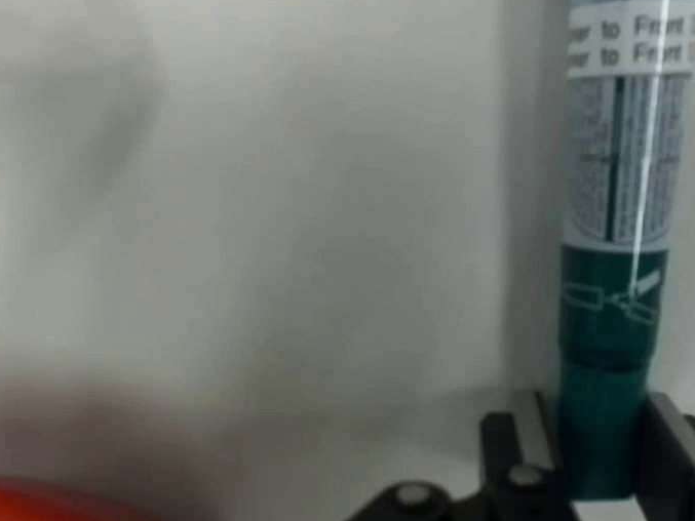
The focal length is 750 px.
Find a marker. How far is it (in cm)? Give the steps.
Pixel: (621, 186)
Opposite edges: (563, 241), (667, 245)
Size in pixels = √((667 - 563)² + (245 - 241)²) = 104 px
Actual size ≈ 1.9 cm
Depth = focal length × actual size / size in pixels = 750 × 1.9 / 104 = 13.7 cm
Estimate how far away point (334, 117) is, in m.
0.149
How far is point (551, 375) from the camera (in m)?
0.163
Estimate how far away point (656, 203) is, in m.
0.135
